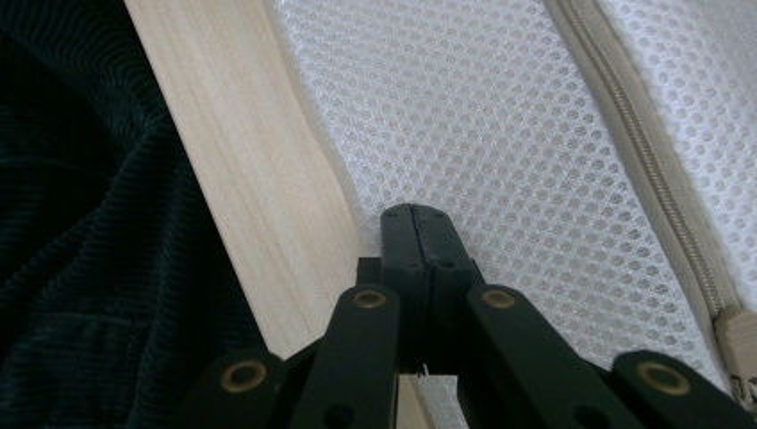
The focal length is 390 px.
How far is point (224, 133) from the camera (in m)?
0.119
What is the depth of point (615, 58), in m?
0.106
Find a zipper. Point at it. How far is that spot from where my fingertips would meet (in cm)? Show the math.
Where the fingertips would meet: at (408, 236), depth: about 11.2 cm
Zipper: at (643, 152), depth: about 10.4 cm
Forward = object depth - fingertip depth = 10.4 - 11.2 = -0.8 cm
Right of the fingertips: about 6.3 cm
Down from the fingertips: about -2.3 cm
Straight-line distance = sqrt(forward^2 + right^2 + down^2) = sqrt((-0.8)^2 + 6.3^2 + (-2.3)^2) = 6.8 cm
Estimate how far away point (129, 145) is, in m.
0.153
